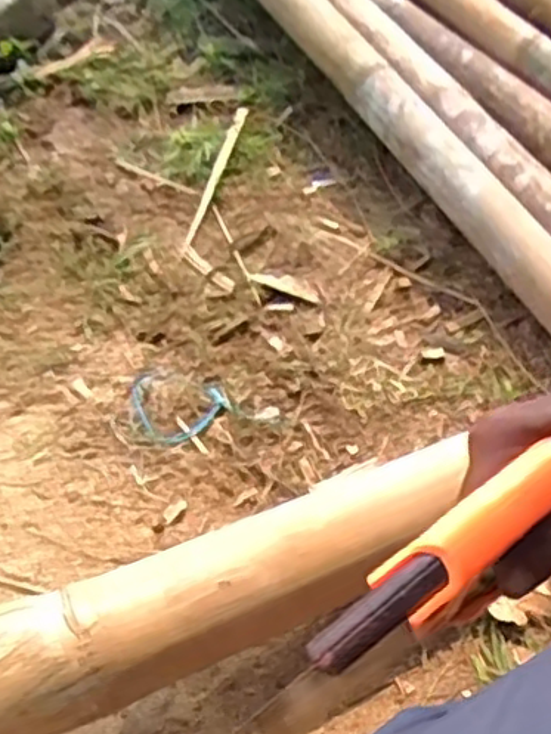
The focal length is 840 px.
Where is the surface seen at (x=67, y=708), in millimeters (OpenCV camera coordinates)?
(-132, 216, 507)

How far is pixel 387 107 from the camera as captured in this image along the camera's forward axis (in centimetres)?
92.3

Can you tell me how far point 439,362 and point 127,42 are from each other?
61.9 centimetres

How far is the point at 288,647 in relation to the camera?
0.630 metres

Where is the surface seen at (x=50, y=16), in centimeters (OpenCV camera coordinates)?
(-26.7, -40.7, 115.7)

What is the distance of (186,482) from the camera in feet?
2.448

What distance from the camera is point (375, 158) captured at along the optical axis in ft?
3.314

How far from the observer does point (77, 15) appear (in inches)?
46.72

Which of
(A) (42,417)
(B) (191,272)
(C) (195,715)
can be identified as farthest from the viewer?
(B) (191,272)

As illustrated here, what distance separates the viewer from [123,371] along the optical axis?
2.735 ft

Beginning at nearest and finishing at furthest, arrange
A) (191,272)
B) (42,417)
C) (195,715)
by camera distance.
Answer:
1. (195,715)
2. (42,417)
3. (191,272)

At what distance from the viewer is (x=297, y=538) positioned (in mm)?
580

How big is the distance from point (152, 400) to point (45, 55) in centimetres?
52.1

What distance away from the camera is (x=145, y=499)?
28.88 inches

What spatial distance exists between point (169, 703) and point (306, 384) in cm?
33.3

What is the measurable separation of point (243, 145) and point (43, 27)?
1.005ft

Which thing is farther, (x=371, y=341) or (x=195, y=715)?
(x=371, y=341)

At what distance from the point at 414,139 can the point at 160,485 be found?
0.433 m

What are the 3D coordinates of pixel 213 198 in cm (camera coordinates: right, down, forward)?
(-6.4, -17.3, 98.3)

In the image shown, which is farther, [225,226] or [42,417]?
[225,226]

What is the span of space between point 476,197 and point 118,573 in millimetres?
512

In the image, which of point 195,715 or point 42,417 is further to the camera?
point 42,417

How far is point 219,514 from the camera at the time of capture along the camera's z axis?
0.721 m
